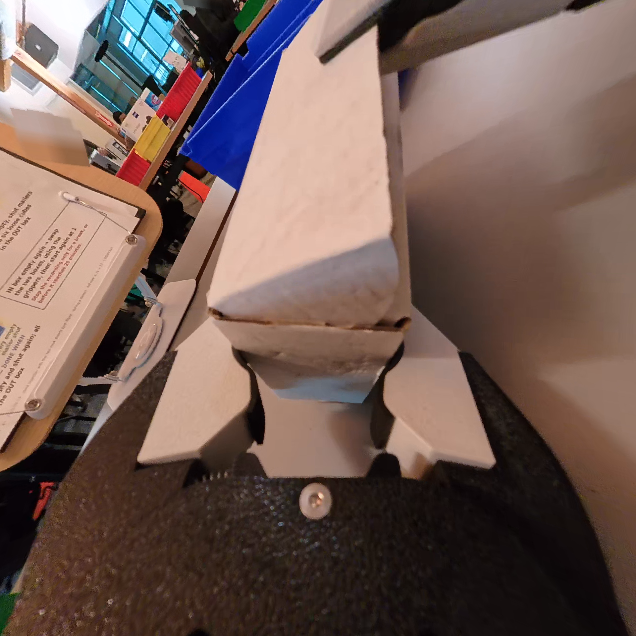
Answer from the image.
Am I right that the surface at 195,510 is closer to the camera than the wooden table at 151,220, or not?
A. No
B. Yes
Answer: B
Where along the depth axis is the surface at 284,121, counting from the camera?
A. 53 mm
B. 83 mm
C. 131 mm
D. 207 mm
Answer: B
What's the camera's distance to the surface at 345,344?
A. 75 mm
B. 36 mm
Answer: A
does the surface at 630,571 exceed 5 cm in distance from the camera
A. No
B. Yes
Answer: B
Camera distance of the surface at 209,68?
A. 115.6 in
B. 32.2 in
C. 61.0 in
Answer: A
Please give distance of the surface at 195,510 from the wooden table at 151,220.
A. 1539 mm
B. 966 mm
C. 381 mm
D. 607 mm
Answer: C
